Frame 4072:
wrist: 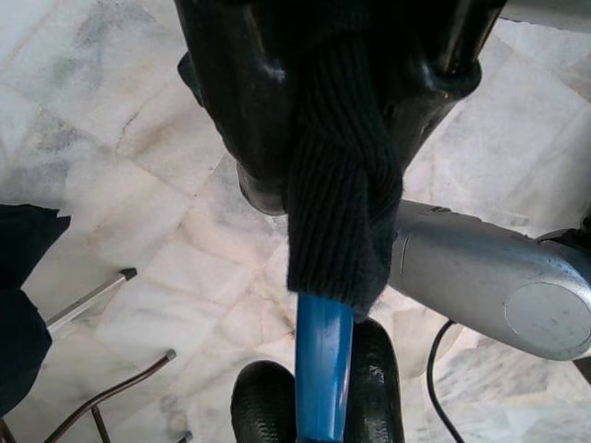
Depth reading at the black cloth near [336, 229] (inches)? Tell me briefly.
Estimated at 2.2 in.
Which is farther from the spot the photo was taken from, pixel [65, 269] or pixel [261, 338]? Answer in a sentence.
Pixel [261, 338] is farther.
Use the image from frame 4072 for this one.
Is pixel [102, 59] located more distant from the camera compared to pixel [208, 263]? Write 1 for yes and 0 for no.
0
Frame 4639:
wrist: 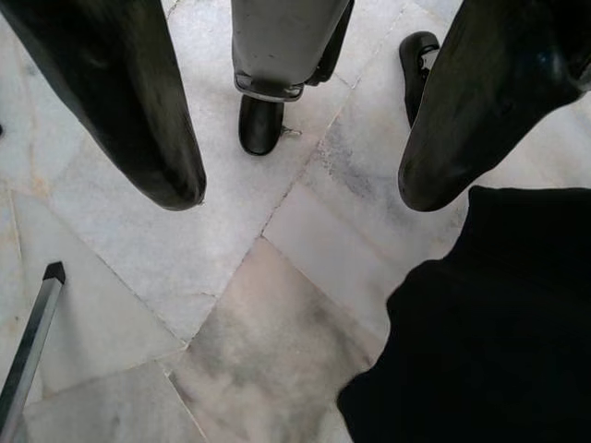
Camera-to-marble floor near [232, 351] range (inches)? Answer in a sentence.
The marble floor near [232, 351] sits about 26.0 in away.
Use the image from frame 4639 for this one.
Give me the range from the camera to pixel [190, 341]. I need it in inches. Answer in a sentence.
That's 25.6 in.
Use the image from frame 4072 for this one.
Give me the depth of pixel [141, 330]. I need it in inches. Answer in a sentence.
Its depth is about 42.9 in.
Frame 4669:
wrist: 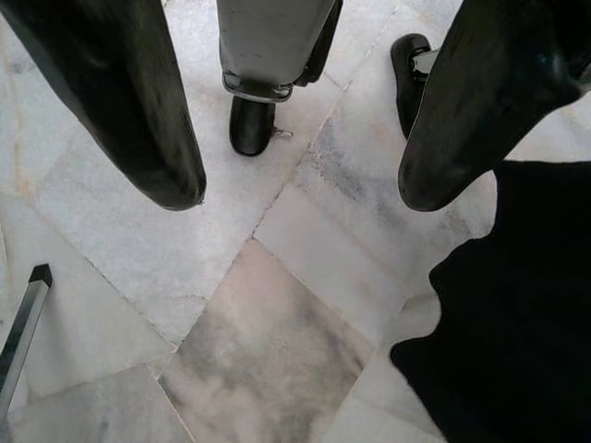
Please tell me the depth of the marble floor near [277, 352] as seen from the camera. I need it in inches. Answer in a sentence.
I'd estimate 26.3 in.
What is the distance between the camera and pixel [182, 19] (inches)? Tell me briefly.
Estimated at 24.0 in.
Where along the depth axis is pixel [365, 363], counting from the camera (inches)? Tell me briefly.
Around 27.4 in.
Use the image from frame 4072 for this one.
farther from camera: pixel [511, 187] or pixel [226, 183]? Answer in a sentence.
That's pixel [511, 187].
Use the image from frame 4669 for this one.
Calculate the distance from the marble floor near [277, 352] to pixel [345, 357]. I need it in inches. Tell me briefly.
5.1 in or so.
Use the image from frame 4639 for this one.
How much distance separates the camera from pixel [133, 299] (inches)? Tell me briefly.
25.0 in from the camera.
